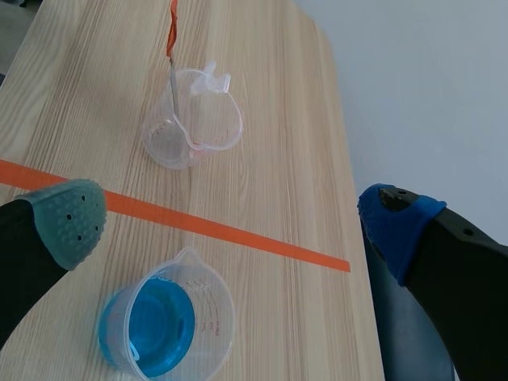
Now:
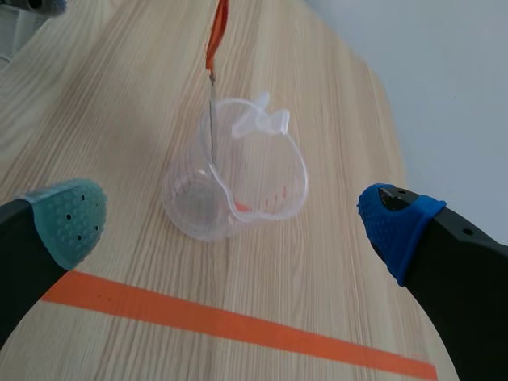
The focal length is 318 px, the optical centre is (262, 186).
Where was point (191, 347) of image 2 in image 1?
[168, 235]
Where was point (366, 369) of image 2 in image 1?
[293, 260]
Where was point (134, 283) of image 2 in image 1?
[128, 195]
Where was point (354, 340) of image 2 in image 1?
[286, 240]
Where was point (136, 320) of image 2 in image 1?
[131, 217]
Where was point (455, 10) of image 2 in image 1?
out of view
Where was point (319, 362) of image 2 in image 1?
[258, 251]
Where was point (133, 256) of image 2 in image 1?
[125, 177]
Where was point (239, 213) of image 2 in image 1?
[194, 145]
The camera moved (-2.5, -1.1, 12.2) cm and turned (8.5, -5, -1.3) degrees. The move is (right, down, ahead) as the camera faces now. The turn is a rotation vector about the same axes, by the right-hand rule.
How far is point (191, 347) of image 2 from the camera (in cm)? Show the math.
Same point in image 1: (168, 235)
Lens distortion: small
With the camera's turn undone = (168, 235) rotated by (-8.5, 5, 1.3) degrees = (193, 281)
Shift in y = 281 − 347 = -66 px
Pixels from centre = 281 − 186 = 95 px
Depth = (focal length × move down − pixels from centre × move ahead) ÷ shift = (318 × (-1.1) − 95 × 12.2) ÷ (-66) = (-349.8 − 1159) ÷ (-66) = -1508.8 ÷ (-66) = 22.9 cm
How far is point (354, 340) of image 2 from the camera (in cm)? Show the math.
Same point in image 1: (286, 240)
Lens distortion: small
With the camera's turn undone = (286, 240) rotated by (-8.5, 5, 1.3) degrees = (314, 292)
Shift in y = 292 − 340 = -48 px
Pixels from centre = 292 − 186 = 106 px
Depth = (focal length × move down − pixels from centre × move ahead) ÷ shift = (318 × (-1.1) − 106 × 12.2) ÷ (-48) = (-349.8 − 1293.2) ÷ (-48) = -1643 ÷ (-48) = 34.2 cm
